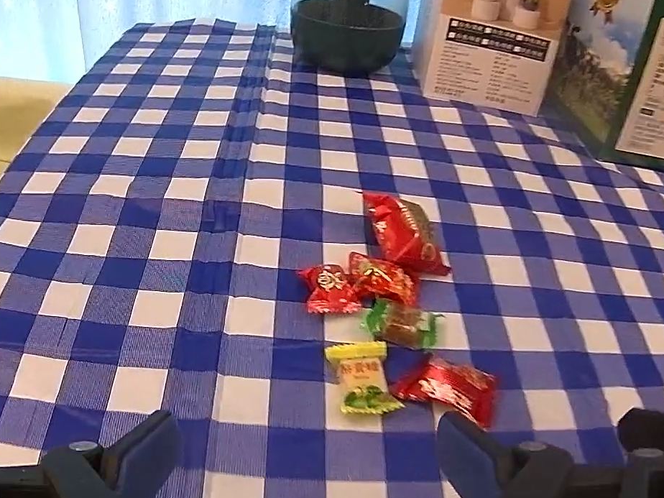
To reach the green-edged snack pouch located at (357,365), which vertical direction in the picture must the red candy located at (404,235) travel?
Down

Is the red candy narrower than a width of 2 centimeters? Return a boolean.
False

